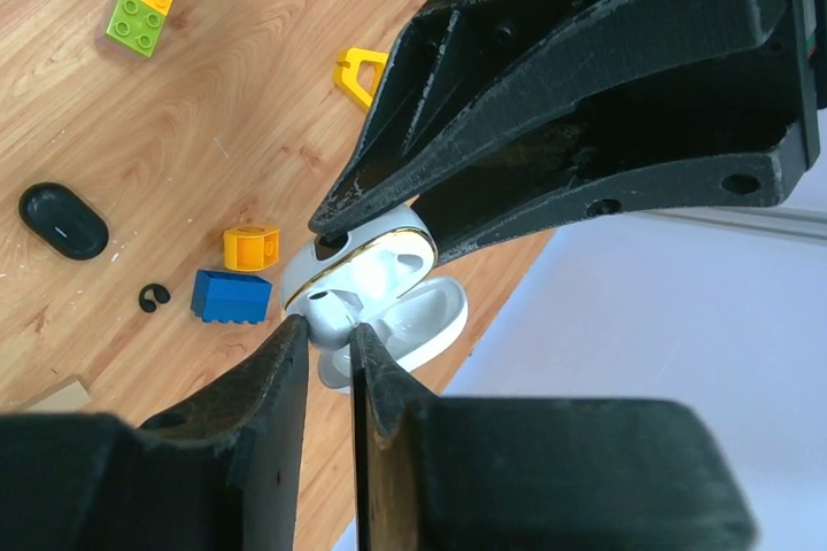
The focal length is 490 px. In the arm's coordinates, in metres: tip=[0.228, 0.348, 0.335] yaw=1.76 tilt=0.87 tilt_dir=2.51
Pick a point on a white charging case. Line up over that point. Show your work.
White charging case: pixel (354, 284)
Going straight down, the gripper lands at: (323, 329)
Gap right in the picture ≈ 0.008 m
Gap up in the picture ≈ 0.015 m
Picture right, in the arm's axes = (cos(yaw), sin(yaw)) = (cos(1.76), sin(1.76)) = (-0.188, 0.982)
Picture up, in the arm's axes = (-sin(yaw), cos(yaw)) = (-0.982, -0.188)
Move = gap right × picture right + gap up × picture up = 0.008 × (-0.188, 0.982) + 0.015 × (-0.982, -0.188) = (-0.016, 0.005) m
New position = tip + move = (0.228, 0.348) + (-0.016, 0.005) = (0.212, 0.353) m
Length of the move = √((-0.016)² + 0.005²) = 0.017 m
Lined up before moving (within 0.02 m)? 0.017 < 0.02, so yes
